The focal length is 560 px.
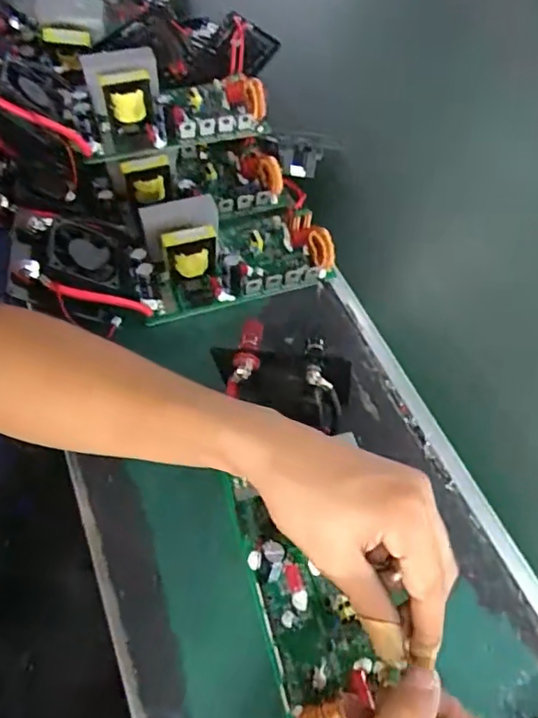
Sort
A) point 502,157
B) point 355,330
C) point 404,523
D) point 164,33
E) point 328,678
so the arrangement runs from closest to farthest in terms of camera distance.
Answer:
point 404,523
point 328,678
point 355,330
point 164,33
point 502,157

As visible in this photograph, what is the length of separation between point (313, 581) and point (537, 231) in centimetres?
154.8

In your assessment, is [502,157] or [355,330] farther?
[502,157]

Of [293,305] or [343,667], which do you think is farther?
[293,305]

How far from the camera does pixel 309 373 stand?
389 millimetres

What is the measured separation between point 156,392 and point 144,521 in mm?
132

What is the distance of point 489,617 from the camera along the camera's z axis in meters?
0.386

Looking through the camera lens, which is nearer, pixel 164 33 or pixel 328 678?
pixel 328 678

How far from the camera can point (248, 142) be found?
610 millimetres

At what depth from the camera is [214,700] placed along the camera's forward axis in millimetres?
355

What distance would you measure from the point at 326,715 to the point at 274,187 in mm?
471

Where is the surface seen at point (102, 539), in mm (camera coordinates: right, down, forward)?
(-121, 131, 406)

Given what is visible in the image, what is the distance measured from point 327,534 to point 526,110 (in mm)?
1462

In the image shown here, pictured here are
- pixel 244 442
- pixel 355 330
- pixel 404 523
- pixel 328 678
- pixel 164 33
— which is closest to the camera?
pixel 404 523

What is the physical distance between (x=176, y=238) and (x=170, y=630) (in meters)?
0.316

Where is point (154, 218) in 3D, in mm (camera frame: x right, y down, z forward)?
(-104, -128, 508)

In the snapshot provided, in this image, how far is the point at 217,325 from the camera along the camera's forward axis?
0.516 metres

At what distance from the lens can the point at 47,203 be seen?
53.6 centimetres

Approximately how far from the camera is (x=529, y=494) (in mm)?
1479

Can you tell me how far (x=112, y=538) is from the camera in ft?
1.331

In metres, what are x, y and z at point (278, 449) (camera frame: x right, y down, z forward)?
(0.005, 0.048, 0.299)

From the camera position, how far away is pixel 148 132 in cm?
55.7

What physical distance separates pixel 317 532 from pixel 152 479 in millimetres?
181
